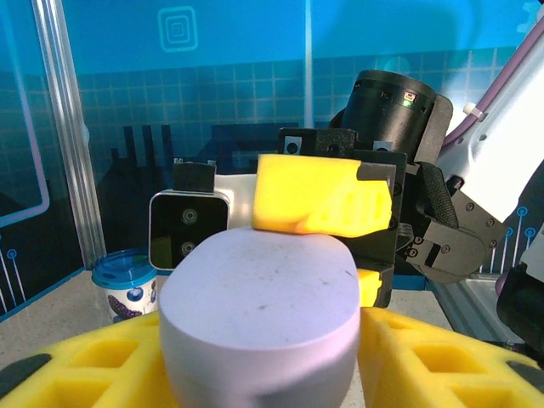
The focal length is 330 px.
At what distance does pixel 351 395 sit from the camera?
36.9 centimetres

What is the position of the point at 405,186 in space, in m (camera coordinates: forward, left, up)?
(0.238, -0.096, 0.012)

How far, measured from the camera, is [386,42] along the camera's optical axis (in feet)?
1.841

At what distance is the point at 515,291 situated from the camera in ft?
1.059

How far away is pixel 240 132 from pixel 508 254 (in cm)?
55.3

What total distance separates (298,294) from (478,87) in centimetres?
63.5

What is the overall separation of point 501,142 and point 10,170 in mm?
721

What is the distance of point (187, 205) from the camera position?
0.560 feet

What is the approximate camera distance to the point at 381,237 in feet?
0.498

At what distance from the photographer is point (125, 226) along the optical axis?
0.749m

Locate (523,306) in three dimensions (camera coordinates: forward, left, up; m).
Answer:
(0.311, -0.239, -0.098)

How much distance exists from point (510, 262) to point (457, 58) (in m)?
0.381

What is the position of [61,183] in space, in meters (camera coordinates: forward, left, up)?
(0.691, 0.443, 0.043)

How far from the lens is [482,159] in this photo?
0.234 metres

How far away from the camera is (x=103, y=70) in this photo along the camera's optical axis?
660 millimetres

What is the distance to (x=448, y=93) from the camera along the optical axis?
22.28 inches

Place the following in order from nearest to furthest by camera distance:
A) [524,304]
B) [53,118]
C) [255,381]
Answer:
[255,381], [524,304], [53,118]

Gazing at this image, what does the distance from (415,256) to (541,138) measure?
0.126 metres

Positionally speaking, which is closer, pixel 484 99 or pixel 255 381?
pixel 255 381

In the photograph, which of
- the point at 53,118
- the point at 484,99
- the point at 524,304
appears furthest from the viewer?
the point at 53,118

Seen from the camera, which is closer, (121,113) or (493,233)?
(493,233)

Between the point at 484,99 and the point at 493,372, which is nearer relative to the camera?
the point at 493,372

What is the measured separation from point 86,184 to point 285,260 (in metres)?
0.766
